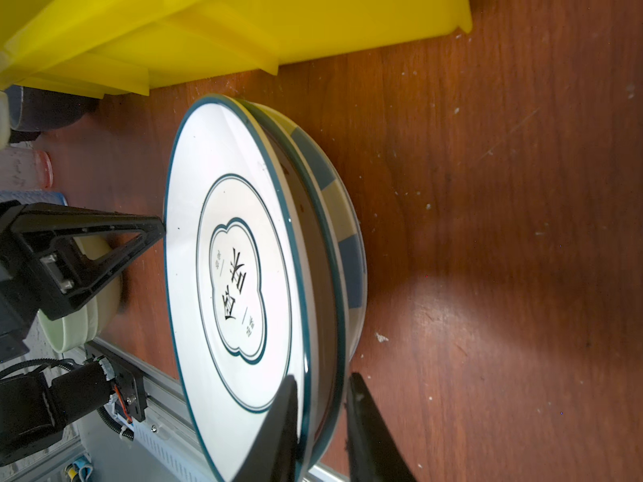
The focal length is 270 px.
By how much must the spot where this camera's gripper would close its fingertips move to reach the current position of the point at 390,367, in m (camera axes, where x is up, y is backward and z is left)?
(-0.021, -0.064, -0.041)

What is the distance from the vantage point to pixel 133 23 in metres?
0.097

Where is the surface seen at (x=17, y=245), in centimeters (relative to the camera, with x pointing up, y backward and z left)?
(-0.2, -16.2, 18.2)

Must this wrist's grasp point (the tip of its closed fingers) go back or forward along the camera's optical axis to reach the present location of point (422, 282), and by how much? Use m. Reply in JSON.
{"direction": "forward", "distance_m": 0.046}

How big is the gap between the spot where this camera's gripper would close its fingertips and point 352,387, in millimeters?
16

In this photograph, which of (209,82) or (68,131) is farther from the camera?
(68,131)

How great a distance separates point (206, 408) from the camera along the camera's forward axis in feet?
0.641

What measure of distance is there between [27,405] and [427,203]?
1.661 feet

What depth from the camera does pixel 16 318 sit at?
164 millimetres

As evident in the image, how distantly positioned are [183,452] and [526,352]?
385 mm

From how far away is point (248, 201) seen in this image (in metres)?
0.156

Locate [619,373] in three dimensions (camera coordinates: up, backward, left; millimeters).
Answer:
(-48, -106, -116)

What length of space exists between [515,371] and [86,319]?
1.316ft

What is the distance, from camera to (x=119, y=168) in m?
0.317

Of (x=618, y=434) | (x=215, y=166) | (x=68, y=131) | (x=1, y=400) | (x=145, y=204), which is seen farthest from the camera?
(x=68, y=131)

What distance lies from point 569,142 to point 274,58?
0.142 metres

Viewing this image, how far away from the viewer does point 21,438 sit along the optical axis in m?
0.325

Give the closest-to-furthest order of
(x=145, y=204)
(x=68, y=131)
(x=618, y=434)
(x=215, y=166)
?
(x=618, y=434) → (x=215, y=166) → (x=145, y=204) → (x=68, y=131)

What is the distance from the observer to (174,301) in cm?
22.1

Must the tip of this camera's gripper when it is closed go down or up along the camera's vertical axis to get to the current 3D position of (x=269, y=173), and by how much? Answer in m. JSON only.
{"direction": "up", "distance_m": 0.071}

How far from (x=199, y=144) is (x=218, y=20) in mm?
76

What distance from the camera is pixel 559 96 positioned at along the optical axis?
10.2cm

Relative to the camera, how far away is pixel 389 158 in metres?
0.141

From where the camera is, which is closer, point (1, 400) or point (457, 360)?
point (457, 360)

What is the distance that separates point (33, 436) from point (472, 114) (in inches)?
21.42

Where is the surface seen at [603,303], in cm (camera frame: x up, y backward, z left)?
(-2.2, -10.5, -10.9)
